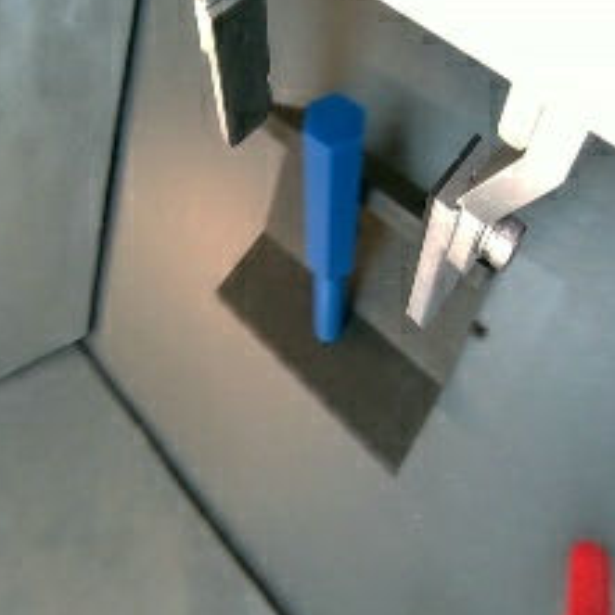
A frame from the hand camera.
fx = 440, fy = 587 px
Are the camera and point (318,134) less than 26 centimetres apart?
Yes

Are the camera and point (23,151) less than 80 centimetres apart?
Yes

Are the camera and point (349,555) less than 10 centimetres apart?
No

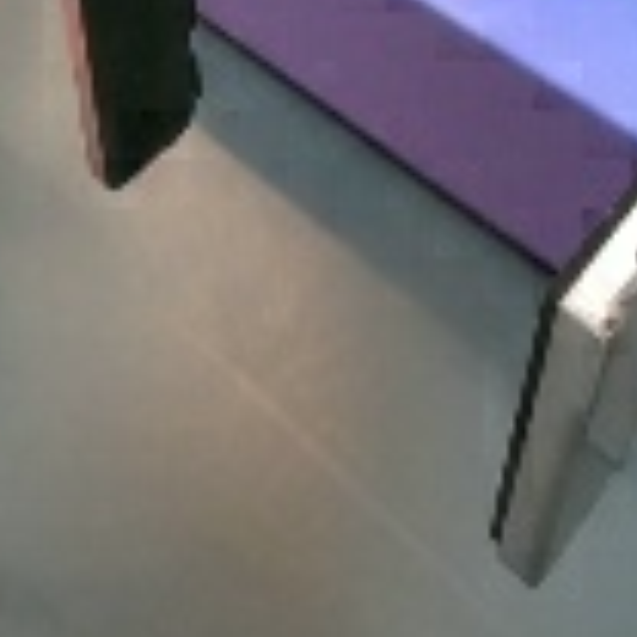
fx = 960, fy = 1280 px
Are the camera and point (554,572) less than 60 centimetres apart?
Yes

Are the camera and point (615,339) less than 5 centimetres apart?
No

Are the camera and point (395,633) less than 15 centimetres apart?
No

